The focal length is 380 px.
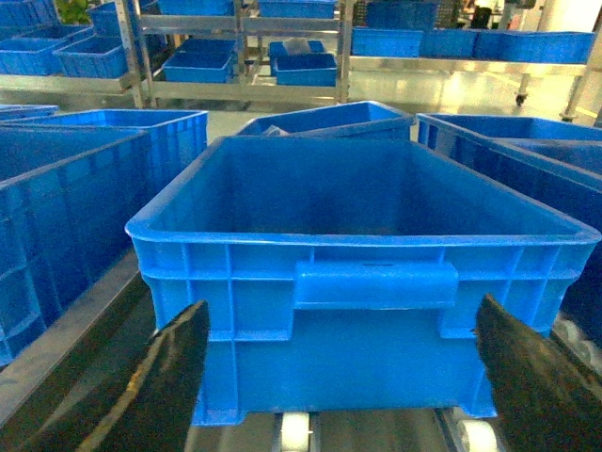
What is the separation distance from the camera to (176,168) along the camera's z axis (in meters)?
0.855

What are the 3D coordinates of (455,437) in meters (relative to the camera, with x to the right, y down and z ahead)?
(0.121, 0.169, 0.314)

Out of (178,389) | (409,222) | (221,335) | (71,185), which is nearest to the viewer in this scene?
(178,389)

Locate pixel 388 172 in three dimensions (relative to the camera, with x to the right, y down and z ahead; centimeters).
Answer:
(13.5, -10.6, 65.4)

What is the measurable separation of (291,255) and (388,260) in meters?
0.063

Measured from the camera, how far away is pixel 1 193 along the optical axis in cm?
33.1

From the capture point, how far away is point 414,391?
0.313 metres

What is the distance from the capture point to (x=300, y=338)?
27.8cm

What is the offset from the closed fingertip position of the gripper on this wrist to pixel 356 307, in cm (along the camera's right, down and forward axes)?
(2.1, 2.4, 14.5)

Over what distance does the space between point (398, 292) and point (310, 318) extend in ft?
0.215

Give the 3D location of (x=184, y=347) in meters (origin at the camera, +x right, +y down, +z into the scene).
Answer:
(-0.027, 0.024, 0.082)

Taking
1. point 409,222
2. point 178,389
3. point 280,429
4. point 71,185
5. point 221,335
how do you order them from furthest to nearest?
point 409,222 → point 71,185 → point 280,429 → point 221,335 → point 178,389

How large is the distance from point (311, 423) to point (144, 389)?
0.930ft

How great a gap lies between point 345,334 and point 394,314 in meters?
0.039

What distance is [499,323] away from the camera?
89 mm

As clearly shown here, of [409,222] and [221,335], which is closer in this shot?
[221,335]

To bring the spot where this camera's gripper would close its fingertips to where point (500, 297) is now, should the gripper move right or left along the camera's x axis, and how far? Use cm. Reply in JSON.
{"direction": "right", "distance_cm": 12.6}

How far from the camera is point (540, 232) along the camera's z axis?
12.25 inches

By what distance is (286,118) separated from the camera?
1.086 meters

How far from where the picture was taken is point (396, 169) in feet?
2.131

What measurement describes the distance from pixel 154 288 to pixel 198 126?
850 mm

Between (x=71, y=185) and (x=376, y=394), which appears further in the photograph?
(x=71, y=185)

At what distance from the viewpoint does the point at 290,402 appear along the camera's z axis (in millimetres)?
312

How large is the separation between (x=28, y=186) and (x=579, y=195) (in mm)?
580

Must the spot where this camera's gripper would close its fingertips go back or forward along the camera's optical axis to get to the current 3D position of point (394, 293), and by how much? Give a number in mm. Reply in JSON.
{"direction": "forward", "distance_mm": 142}

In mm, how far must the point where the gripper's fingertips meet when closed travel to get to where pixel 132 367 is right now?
51

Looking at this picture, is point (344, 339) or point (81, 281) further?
point (81, 281)
